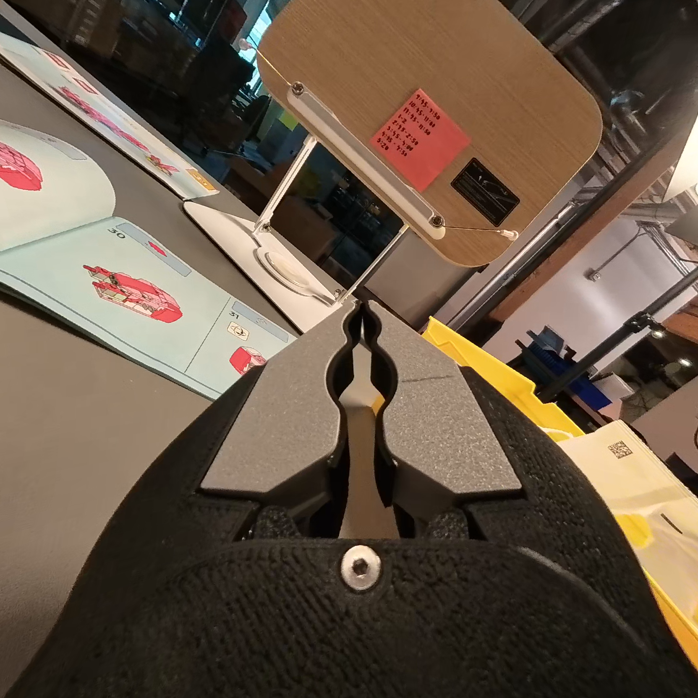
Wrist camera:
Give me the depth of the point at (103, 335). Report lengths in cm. 17.5 cm
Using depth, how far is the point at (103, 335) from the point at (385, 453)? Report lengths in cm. 16.7 cm
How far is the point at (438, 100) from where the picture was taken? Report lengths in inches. 13.5 in
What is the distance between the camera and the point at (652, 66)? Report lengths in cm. 236.1 cm
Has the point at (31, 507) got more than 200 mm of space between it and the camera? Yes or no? no
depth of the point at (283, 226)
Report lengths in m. 2.724 m
